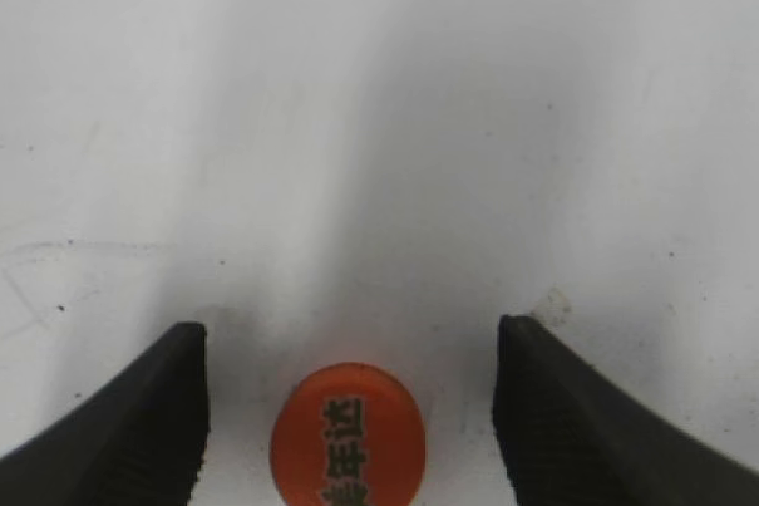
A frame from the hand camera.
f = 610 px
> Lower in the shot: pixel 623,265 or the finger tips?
The finger tips
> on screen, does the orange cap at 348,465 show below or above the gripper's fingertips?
Below
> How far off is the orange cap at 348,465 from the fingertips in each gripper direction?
Left by 0.1 cm, down by 1.1 cm and back by 1.4 cm
